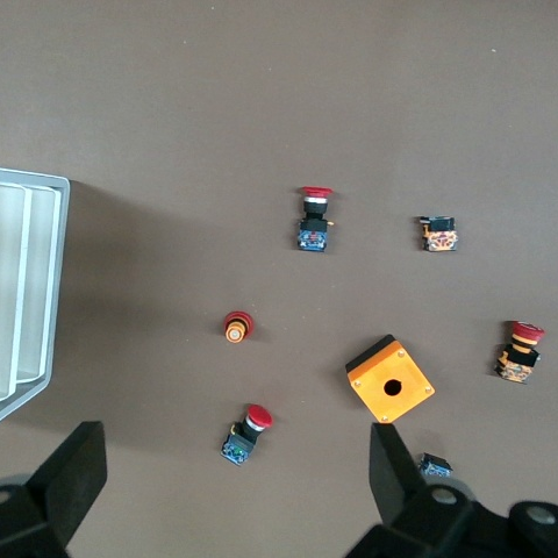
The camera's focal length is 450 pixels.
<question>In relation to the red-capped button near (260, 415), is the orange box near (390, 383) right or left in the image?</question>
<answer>right</answer>
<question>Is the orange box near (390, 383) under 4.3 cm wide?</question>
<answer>no</answer>
